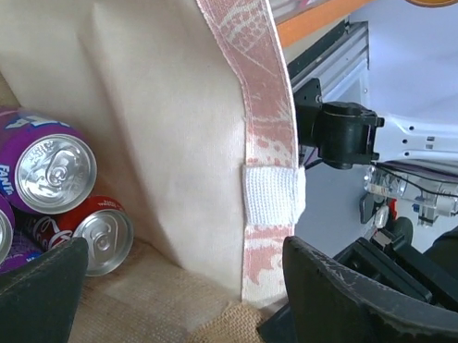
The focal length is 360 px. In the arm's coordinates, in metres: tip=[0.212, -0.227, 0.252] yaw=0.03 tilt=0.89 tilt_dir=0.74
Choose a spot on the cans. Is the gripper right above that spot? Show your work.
Cans: pixel (44, 159)
Spot straight below the gripper: (58, 179)
Offset right in the image: about -0.007 m
Offset up in the image: about 0.014 m
Image right, in the arm's axes = (cos(yaw), sin(yaw)) = (cos(0.03), sin(0.03)) = (1.000, 0.030)
Image up, in the arm's axes = (-sin(yaw), cos(yaw)) = (-0.030, 1.000)
Move = offset right * image right + offset up * image up = -0.007 * (1.000, 0.030) + 0.014 * (-0.030, 1.000) = (-0.007, 0.014) m
Target = tip + move = (0.212, -0.227) + (-0.007, 0.014) = (0.205, -0.213) m
Distance to move = sqrt((-0.007)^2 + 0.014^2) = 0.016 m
Lined up (within 0.02 m)? 0.016 < 0.02, so yes
